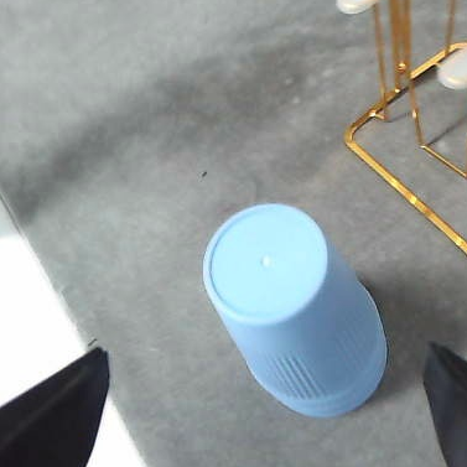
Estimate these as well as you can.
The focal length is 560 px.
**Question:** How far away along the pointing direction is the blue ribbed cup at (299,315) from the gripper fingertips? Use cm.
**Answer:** 10.1 cm

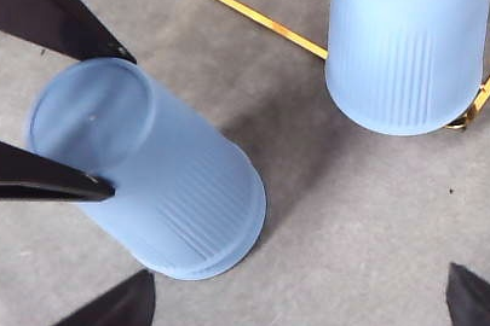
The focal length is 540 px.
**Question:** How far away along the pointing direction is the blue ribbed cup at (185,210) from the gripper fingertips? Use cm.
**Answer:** 11.7 cm

